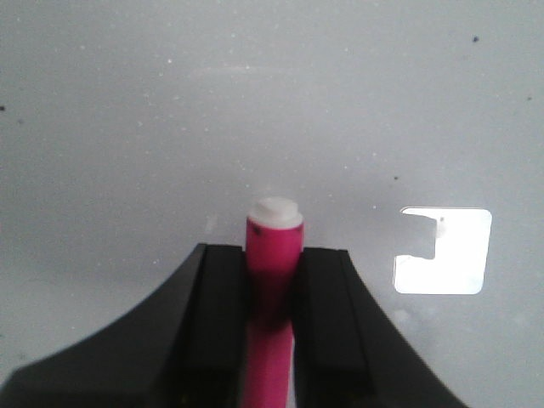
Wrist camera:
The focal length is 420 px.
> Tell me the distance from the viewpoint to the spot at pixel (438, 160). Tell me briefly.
About 11.9 centimetres from the camera.
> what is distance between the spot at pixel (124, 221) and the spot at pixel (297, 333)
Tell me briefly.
That's roughly 6.0 centimetres.
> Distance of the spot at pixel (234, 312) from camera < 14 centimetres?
Yes
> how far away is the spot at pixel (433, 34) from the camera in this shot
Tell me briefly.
11.2 centimetres.
